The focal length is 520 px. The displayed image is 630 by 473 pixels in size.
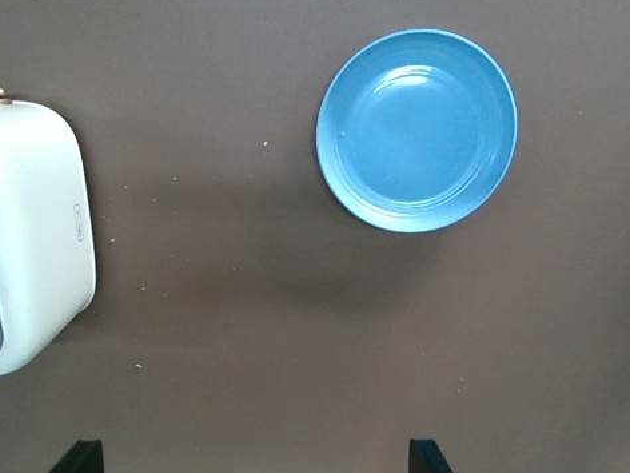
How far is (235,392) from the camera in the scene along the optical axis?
0.62 meters

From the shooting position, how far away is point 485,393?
63.7cm

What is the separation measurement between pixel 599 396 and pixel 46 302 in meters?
0.64

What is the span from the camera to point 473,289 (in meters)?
0.60

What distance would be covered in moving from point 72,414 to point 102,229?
0.822 ft

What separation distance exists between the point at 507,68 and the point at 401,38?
11.6 cm

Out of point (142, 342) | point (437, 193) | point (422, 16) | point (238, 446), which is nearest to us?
point (422, 16)

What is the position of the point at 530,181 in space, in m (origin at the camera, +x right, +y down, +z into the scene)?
(0.229, -0.059, 0.562)

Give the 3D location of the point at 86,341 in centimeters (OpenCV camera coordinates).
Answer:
(-27.1, 12.4, 59.6)

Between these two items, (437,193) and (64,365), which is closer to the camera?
(437,193)

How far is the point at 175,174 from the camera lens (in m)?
0.54

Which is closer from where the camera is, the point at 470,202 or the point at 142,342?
the point at 470,202

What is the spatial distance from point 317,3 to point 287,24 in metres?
0.03

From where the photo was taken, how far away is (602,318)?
613 millimetres

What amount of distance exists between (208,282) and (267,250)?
0.08 m

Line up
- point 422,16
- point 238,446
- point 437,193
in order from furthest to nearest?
point 238,446 > point 437,193 > point 422,16

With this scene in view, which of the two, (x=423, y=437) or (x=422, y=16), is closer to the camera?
(x=422, y=16)

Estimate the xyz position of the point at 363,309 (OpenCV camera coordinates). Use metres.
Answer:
(0.056, 0.084, 0.598)

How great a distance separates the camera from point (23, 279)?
409 millimetres

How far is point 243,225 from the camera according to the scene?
0.56 meters

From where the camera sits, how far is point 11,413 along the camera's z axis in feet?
2.04

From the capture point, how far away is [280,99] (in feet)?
1.73

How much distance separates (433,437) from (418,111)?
15.85 inches
